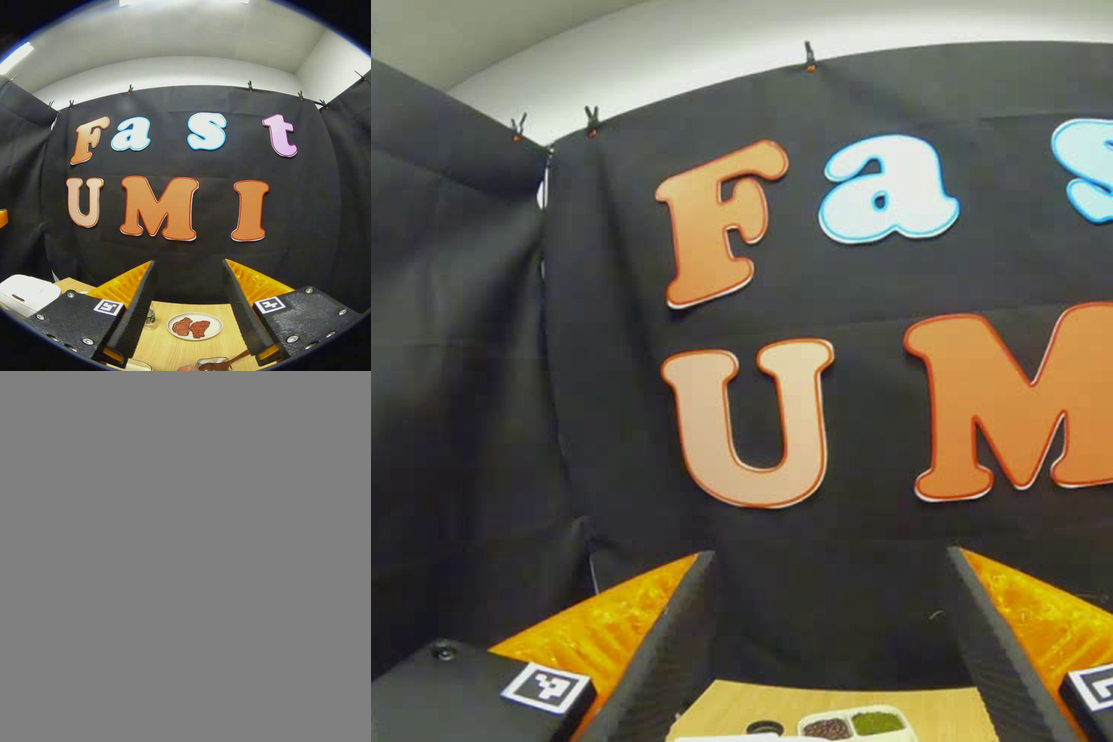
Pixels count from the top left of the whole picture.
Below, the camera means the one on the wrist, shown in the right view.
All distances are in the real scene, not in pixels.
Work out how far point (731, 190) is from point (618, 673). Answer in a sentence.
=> I'd say 95.2 centimetres.
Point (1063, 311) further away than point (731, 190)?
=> no
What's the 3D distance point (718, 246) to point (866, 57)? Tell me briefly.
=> Approximately 58.8 centimetres.
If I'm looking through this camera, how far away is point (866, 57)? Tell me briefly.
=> 81.6 centimetres, roughly.
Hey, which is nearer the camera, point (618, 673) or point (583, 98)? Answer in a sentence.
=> Point (618, 673) is closest.
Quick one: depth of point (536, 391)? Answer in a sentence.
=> The depth is 97.1 centimetres.
